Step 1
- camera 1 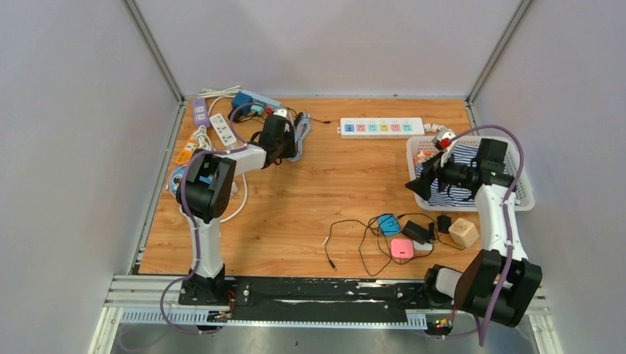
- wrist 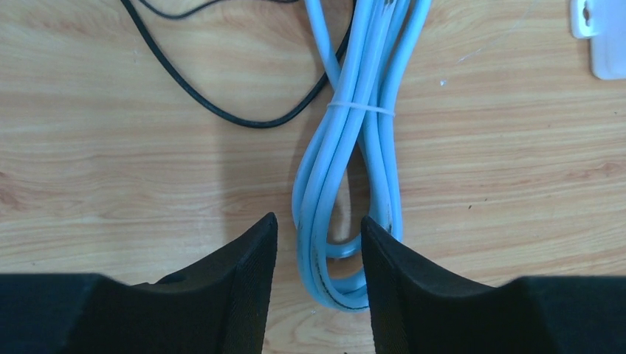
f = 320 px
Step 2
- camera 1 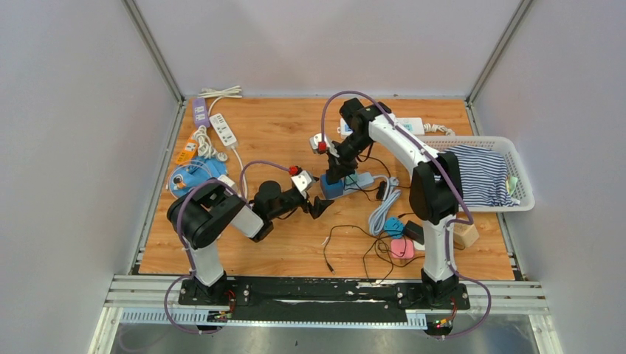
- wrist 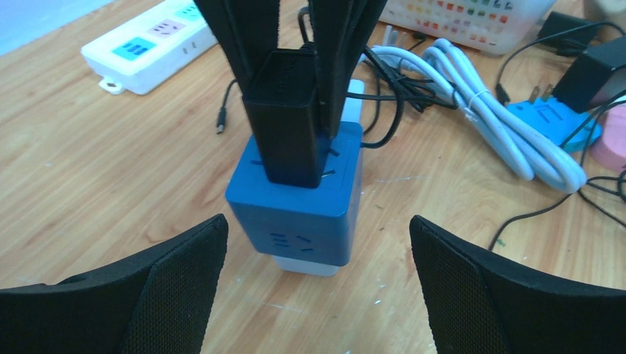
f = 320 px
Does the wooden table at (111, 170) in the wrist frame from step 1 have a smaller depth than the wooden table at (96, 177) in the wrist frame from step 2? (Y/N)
Y.
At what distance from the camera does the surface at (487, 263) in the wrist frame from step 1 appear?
Around 188 mm.
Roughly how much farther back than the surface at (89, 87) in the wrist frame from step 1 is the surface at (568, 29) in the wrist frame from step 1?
Around 47 mm.
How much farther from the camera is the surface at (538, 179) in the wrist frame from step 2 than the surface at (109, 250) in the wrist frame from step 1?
102 mm.
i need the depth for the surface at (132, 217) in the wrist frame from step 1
Around 152 mm.
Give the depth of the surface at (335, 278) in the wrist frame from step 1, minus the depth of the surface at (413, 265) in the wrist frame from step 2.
-44 mm.
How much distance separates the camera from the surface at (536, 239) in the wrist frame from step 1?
Around 194 mm.
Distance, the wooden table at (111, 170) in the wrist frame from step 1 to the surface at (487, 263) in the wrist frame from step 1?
Around 209 mm.
